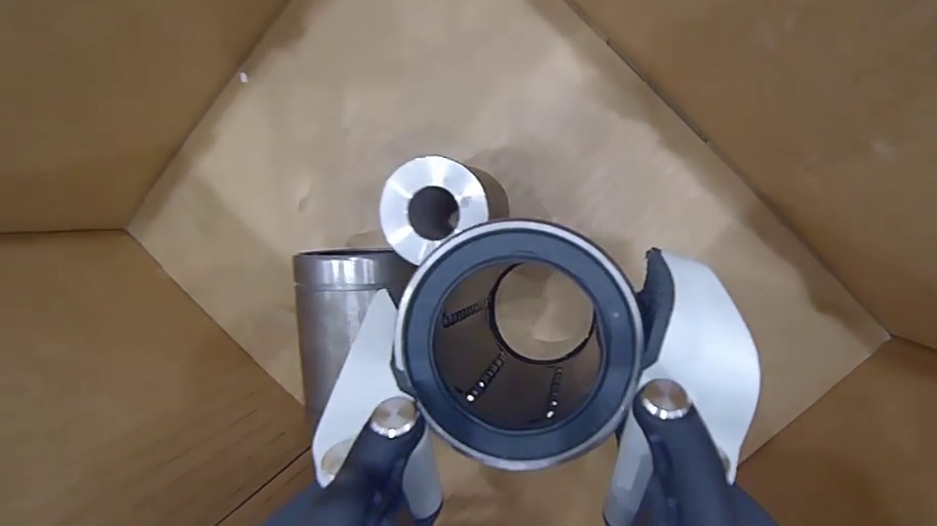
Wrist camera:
Find the real distance, not the image one, between the metal sleeve @ (x=521, y=429) and the tube @ (x=337, y=326). In mm, please.
105 mm.
Could you tell me the width of the metal sleeve? In mm, please.
47 mm.
How far does the camera sit from the metal sleeve? In mm, please.
95 mm.
